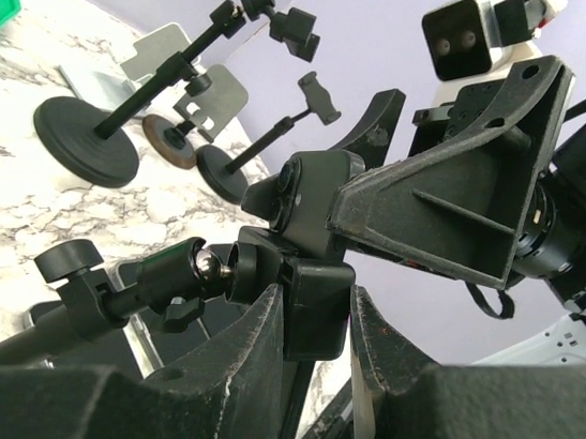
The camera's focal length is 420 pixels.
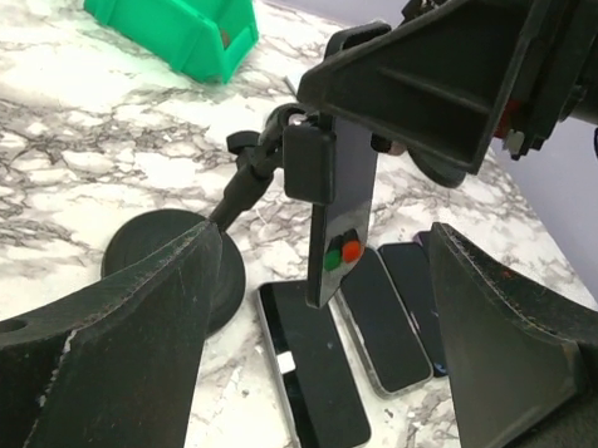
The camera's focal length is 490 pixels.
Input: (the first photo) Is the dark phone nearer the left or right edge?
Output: Left
